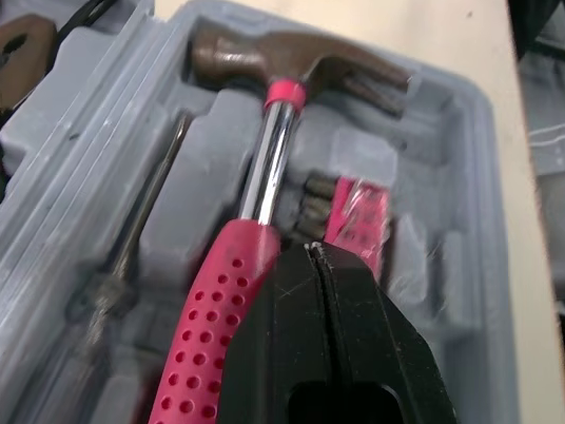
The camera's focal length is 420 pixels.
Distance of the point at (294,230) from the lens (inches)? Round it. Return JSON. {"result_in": 5}
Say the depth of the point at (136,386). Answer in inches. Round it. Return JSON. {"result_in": 4}
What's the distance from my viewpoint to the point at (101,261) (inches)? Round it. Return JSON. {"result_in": 4}
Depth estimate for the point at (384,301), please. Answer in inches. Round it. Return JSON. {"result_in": 3}
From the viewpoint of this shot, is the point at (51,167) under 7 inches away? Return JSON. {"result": true}
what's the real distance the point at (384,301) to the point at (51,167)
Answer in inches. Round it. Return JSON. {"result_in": 4}
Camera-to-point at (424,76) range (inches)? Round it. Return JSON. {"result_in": 6}
